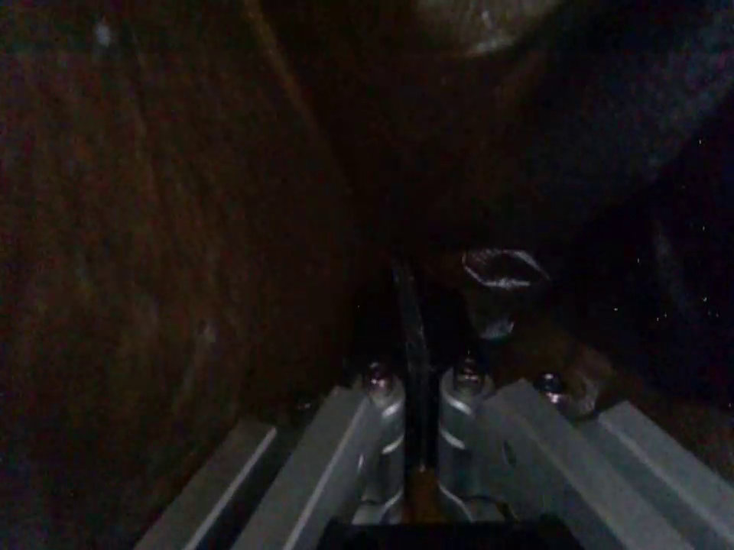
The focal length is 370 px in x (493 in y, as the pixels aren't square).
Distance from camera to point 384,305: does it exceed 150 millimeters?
no
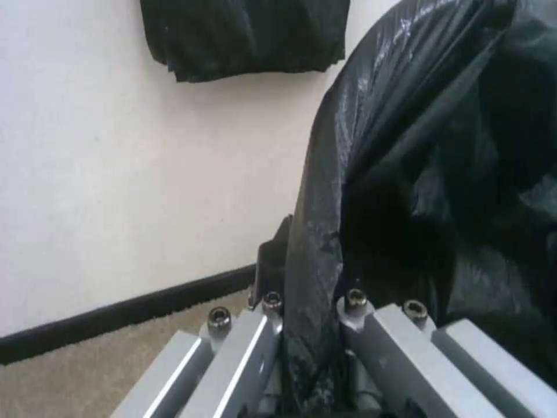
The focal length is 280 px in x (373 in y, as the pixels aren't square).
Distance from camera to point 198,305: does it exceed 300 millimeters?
yes
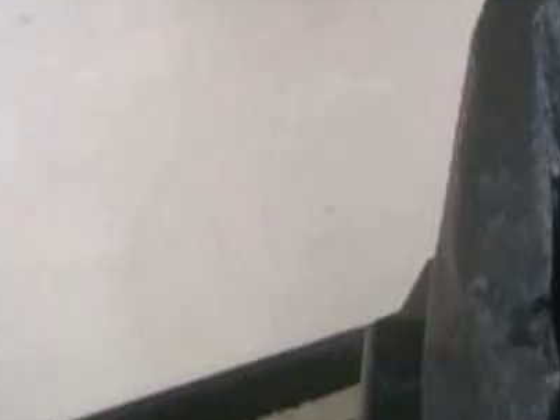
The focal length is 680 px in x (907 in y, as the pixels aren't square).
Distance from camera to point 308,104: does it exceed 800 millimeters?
no
